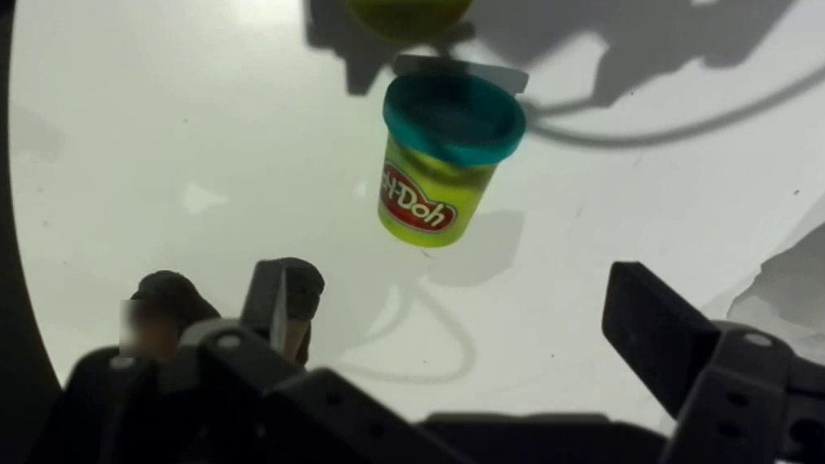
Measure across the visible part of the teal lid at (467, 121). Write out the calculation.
Actual size ≈ 5.1 cm
Edge pixels: (386, 94), (520, 139)
Apparent size = sqrt((520 - 386)^2 + (139 - 94)^2) = 141 px
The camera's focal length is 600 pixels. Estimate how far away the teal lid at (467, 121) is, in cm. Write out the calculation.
Depth = focal length * actual size / apparent size = 600 * 5.1 / 141 = 21.7 cm
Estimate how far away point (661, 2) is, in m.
0.218
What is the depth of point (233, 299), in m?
0.317
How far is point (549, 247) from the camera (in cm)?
28.4
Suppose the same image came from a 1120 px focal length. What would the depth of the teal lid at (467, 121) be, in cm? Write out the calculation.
Depth = focal length * actual size / apparent size = 1120 * 5.1 / 141 = 40.5 cm
